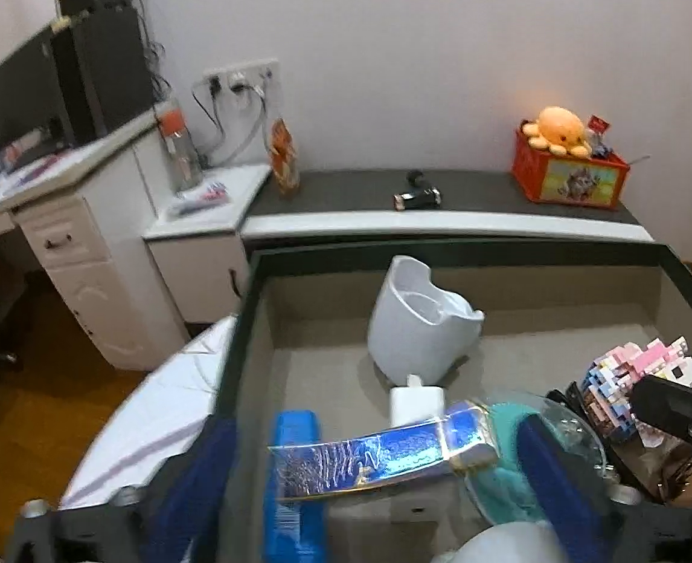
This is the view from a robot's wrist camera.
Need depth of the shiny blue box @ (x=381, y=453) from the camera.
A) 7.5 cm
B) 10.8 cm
B)
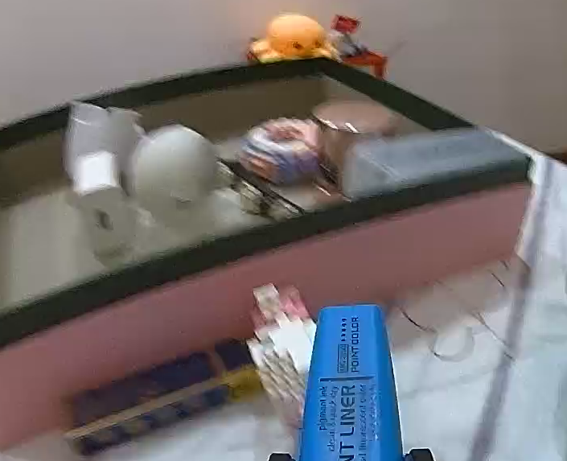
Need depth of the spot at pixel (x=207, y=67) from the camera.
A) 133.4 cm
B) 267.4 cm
A)
